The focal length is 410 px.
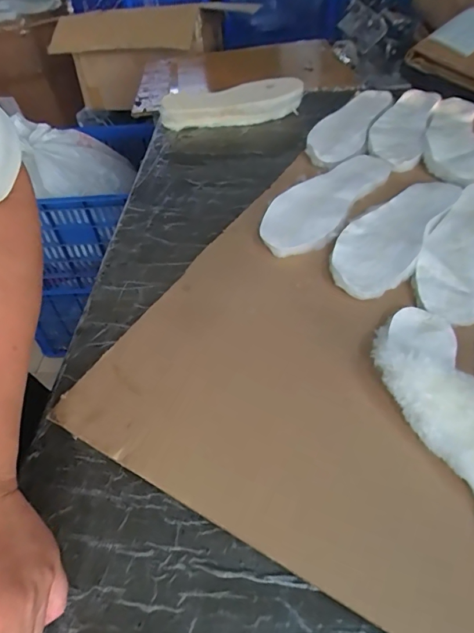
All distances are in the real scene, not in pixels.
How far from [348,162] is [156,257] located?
319 millimetres

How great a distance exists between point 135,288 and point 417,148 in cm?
48.7

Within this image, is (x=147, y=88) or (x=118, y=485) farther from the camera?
(x=147, y=88)

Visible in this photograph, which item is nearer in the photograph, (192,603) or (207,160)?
(192,603)

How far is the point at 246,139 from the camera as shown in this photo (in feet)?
2.35

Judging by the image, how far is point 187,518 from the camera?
311mm

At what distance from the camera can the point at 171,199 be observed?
59.2 cm

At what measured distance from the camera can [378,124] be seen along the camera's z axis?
0.69 meters

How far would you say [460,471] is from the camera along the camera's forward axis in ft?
0.98

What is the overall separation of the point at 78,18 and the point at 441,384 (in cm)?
139.0

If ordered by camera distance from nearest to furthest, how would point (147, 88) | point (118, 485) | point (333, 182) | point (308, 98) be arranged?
point (118, 485) < point (333, 182) < point (308, 98) < point (147, 88)

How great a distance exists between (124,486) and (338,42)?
119.6 cm

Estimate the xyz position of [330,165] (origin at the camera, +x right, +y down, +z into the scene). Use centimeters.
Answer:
(13.9, -22.4, 61.1)

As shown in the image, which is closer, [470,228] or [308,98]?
[470,228]

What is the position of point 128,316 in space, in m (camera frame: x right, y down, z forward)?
(-0.118, 0.000, 0.445)

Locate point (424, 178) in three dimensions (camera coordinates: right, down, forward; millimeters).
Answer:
(268, -197, 589)

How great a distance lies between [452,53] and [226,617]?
89.6 cm

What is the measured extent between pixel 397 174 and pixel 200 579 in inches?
22.18

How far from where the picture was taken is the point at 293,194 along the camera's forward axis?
0.55 meters

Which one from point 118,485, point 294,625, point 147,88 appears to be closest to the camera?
point 294,625

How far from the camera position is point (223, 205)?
577 mm

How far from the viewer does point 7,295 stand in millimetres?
270

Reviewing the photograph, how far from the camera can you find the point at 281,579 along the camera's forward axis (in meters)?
0.28
